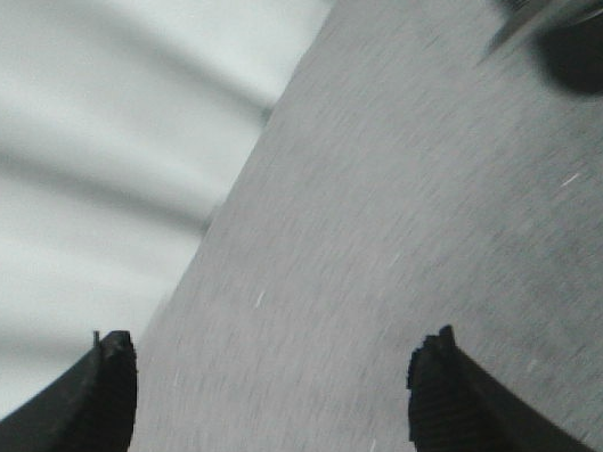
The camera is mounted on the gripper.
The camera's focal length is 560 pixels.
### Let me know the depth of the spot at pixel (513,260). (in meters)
0.38 m

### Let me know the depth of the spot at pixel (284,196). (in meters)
0.51 m

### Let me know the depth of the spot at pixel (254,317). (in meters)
0.48 m

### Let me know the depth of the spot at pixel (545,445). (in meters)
0.08 m

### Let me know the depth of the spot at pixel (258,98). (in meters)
0.55 m

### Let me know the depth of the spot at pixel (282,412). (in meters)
0.44 m

